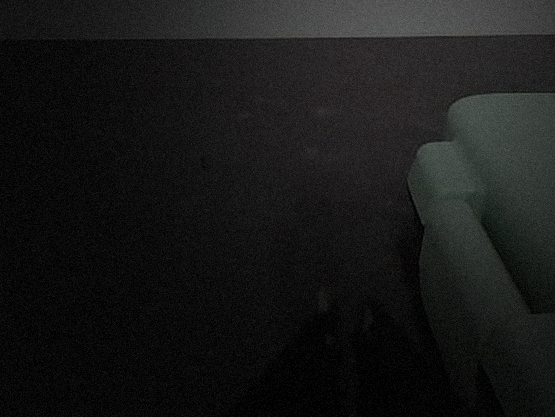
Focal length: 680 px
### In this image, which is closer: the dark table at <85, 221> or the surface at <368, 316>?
The surface at <368, 316>.

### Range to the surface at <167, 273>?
About 366 mm.

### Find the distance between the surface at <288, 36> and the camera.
About 710 mm.

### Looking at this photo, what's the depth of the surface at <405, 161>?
About 470 mm.

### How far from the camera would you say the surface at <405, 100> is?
About 561 mm.

